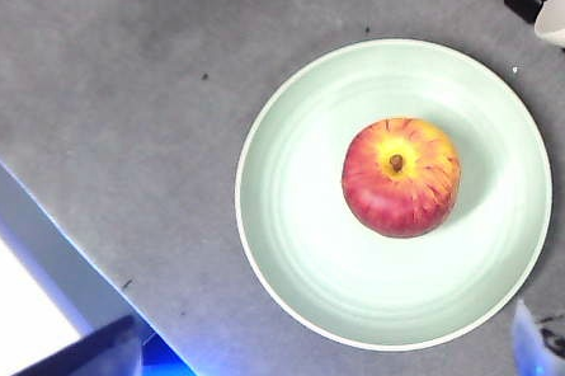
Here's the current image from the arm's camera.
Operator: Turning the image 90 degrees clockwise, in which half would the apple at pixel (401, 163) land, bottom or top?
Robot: bottom
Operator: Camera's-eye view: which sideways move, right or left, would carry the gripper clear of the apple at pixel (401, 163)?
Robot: left
